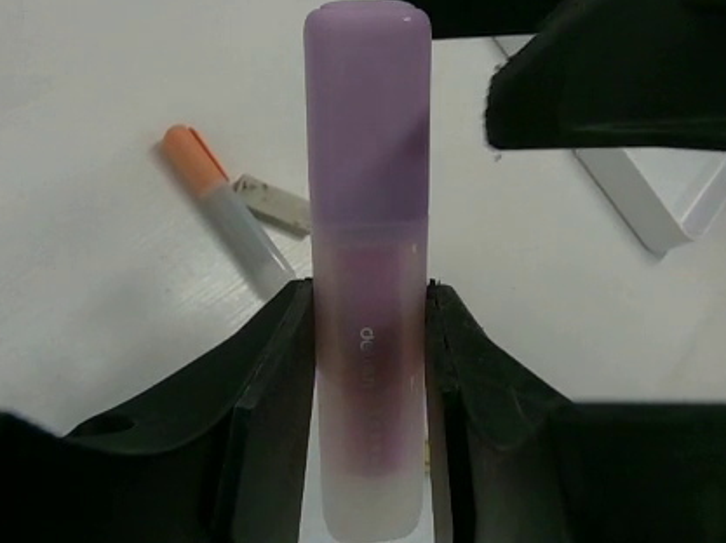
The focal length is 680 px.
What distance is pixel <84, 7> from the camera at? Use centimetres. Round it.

Roughly 42 cm.

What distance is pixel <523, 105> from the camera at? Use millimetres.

Roughly 103 mm.

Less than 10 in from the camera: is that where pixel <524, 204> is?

No.

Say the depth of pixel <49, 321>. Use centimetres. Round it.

Roughly 37 cm.

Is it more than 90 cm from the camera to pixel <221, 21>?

No.

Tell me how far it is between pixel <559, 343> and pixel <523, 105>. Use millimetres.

Roughly 441 mm.

